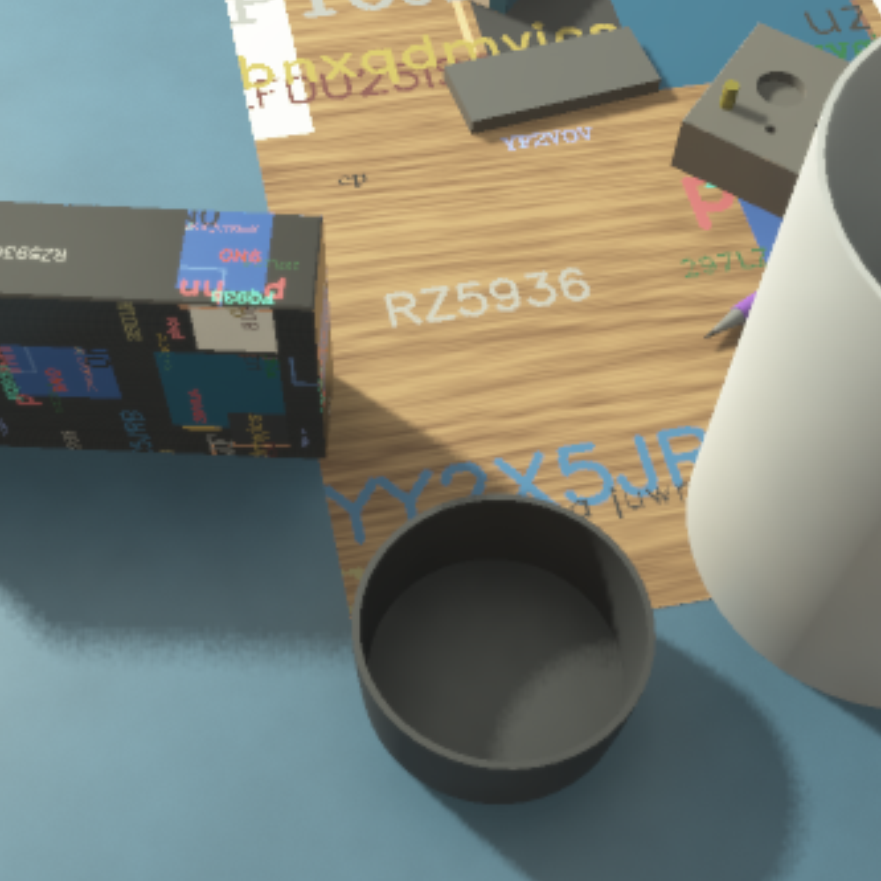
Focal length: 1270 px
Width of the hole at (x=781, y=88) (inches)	0.8 inches
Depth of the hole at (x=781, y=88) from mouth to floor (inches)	0.2 inches
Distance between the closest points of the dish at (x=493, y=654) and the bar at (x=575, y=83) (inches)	7.4 inches
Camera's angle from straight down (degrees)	34 degrees
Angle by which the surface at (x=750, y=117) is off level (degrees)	2 degrees
